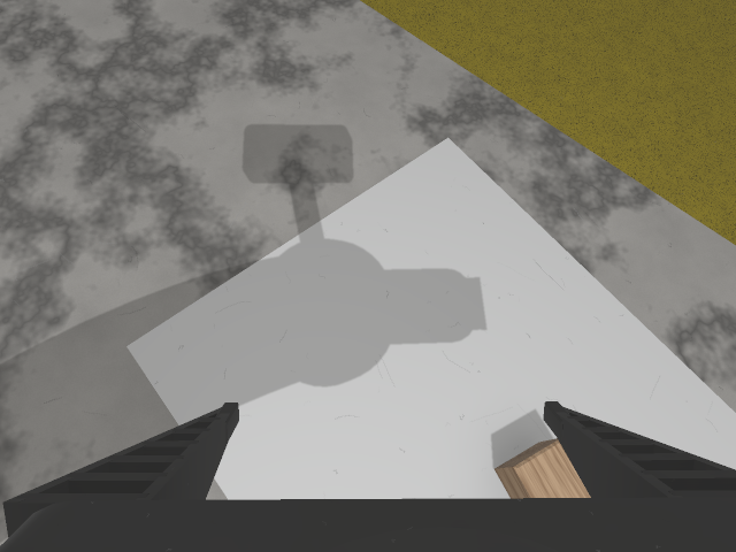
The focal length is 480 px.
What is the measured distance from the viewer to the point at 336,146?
37.6 centimetres

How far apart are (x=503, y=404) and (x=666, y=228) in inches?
7.95

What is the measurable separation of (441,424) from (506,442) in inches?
1.65

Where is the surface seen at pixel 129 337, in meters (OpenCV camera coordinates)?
(-0.150, 0.039, 0.300)

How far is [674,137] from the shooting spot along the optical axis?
1.696 metres

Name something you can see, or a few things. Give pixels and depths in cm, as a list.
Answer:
- block [542,474]: 25.7 cm

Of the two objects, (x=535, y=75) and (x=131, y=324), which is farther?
(x=535, y=75)

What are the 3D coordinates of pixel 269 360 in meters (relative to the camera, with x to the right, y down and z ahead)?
(-0.062, 0.053, 0.302)

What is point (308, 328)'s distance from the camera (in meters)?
0.313

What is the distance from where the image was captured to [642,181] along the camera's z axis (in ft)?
5.253

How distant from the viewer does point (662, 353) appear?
12.96 inches

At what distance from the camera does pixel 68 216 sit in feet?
1.083

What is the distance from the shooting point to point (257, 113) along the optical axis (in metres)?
0.382

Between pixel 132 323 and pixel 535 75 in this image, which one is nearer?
pixel 132 323

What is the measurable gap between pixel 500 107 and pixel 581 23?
187.0cm

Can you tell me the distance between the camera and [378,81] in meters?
0.408

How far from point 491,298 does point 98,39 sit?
1.253ft

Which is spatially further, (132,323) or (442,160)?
(442,160)
